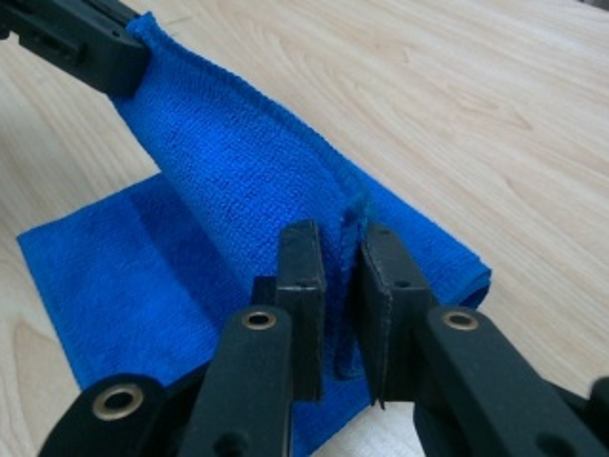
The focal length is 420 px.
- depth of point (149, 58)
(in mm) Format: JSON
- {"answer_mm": 146}
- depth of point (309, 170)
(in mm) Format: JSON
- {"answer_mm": 103}
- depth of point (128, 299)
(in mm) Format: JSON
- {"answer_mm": 177}
